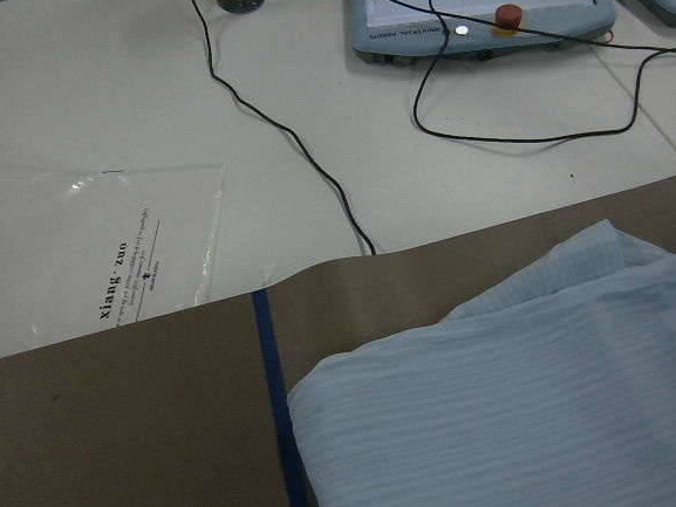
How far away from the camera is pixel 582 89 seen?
0.58m

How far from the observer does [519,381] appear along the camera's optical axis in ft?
1.01

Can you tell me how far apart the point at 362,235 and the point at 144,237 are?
0.21 metres

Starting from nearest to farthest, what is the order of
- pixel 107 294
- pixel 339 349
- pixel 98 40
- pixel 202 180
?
pixel 339 349 < pixel 107 294 < pixel 202 180 < pixel 98 40

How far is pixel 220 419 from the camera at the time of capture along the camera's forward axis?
1.042 ft

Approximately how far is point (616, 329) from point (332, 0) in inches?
23.21

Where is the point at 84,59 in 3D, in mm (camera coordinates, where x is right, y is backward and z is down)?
(-331, -720, -255)

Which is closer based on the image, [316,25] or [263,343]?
[263,343]

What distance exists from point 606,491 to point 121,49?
0.73m

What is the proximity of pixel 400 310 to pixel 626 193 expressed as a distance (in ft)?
0.59

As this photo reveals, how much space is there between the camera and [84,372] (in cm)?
34.5

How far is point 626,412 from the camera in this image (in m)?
0.29

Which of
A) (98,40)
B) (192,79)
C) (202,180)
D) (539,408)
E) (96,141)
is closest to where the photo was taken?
(539,408)

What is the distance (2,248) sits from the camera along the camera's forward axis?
54.6 cm

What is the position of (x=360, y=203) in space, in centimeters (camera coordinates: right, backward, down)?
(2.2, -53.0, -4.9)

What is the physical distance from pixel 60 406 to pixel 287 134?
1.190 ft

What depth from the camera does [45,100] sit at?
2.233ft

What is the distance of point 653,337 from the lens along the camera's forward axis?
12.30 inches

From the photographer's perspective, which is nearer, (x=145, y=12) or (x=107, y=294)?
(x=107, y=294)

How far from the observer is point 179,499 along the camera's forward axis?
29.6 centimetres

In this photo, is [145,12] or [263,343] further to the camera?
[145,12]

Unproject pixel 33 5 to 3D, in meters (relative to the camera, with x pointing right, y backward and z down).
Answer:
(-0.451, -0.813, -0.368)

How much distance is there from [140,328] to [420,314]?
18.1 cm
